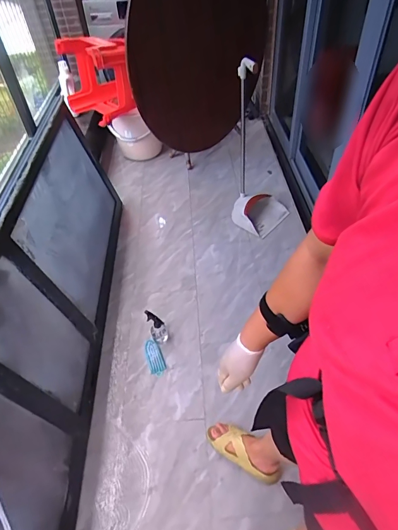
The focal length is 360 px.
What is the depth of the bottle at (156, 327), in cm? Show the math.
Edges: (150, 311), (160, 344)
Real size ≈ 13.8 cm
Apparent size = √((160 - 150)² + (344 - 311)²) = 34 px
Distance = focal length · real size / apparent size = 360 · 13.8 / 34 = 146.1 cm
